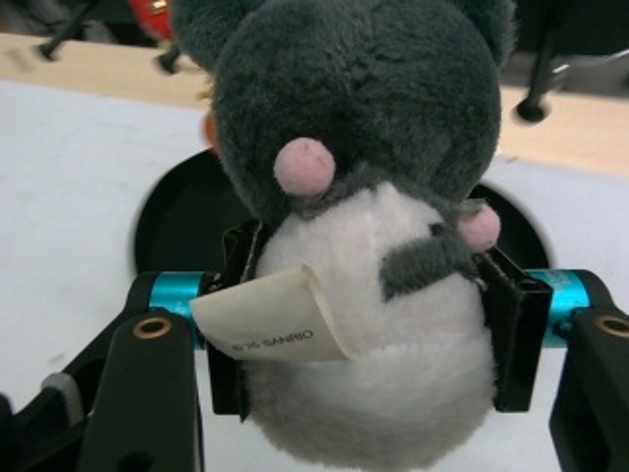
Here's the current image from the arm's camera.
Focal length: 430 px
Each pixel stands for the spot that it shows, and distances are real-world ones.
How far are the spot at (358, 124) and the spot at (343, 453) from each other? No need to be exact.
6 cm
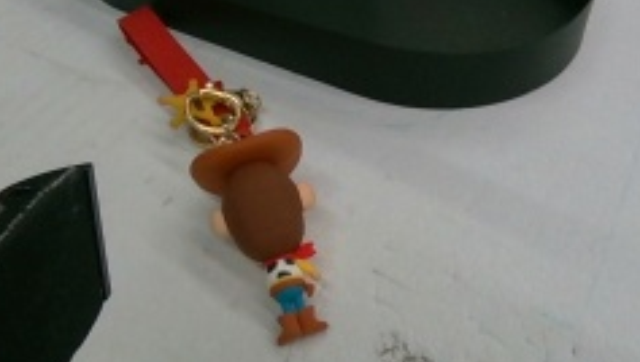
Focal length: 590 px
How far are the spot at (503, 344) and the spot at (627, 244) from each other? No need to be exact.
6 cm
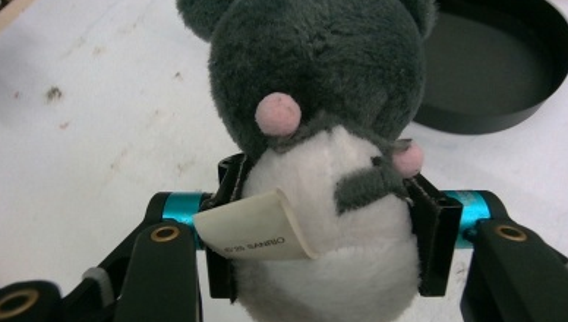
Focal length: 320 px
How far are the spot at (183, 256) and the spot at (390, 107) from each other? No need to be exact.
6 cm
